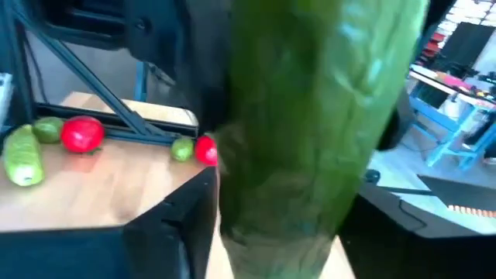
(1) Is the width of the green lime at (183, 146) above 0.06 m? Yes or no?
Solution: No.
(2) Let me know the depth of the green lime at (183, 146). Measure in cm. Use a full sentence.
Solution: In this image, the depth of the green lime at (183, 146) is roughly 51.6 cm.
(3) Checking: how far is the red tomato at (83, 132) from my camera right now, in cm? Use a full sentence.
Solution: The red tomato at (83, 132) has a depth from the camera of 45.1 cm.
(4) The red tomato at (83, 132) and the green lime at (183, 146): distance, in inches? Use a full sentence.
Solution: The direct distance between the red tomato at (83, 132) and the green lime at (183, 146) works out to 7.0 in.
